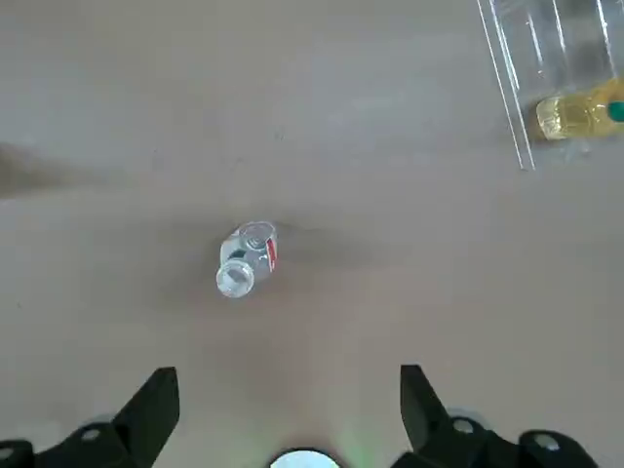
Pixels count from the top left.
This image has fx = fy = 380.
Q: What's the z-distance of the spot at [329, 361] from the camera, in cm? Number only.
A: 65.0
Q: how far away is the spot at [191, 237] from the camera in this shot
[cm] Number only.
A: 60.6
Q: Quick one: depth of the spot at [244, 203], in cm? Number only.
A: 59.4
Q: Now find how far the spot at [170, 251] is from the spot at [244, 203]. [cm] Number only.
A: 14.6
